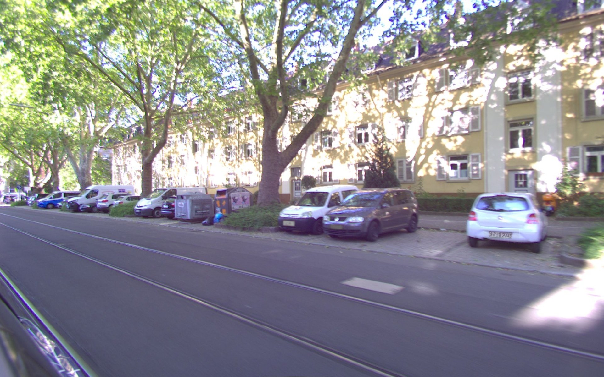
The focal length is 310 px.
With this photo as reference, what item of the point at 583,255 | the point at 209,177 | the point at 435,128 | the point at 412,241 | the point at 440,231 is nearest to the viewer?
the point at 583,255

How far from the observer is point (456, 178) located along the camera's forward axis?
20.2 m

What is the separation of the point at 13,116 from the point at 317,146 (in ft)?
117

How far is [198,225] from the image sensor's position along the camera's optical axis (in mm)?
15560

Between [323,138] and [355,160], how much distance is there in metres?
4.02

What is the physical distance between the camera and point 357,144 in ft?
82.6

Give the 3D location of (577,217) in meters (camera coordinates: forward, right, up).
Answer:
(13.55, 12.10, -1.28)

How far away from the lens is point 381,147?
67.5 ft

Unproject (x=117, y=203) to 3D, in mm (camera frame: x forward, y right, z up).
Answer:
(24378, -13977, -1177)

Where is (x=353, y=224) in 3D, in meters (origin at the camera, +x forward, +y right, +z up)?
(9.38, 1.66, -1.09)

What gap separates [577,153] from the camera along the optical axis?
16424 mm

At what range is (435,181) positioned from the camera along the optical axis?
21.1m

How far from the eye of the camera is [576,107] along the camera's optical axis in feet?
54.1

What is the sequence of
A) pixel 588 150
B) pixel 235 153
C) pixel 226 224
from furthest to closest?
pixel 235 153 > pixel 588 150 > pixel 226 224

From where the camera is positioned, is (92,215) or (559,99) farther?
(92,215)

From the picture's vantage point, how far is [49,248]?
884 centimetres

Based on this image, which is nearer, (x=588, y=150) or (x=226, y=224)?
(x=226, y=224)

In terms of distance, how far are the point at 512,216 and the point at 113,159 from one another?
63.9m

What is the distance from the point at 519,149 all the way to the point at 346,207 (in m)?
13.8

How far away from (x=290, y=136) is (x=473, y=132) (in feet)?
50.3

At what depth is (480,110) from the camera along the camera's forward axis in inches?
764

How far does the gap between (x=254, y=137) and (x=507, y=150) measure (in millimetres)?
22608

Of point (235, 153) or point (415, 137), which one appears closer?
point (415, 137)
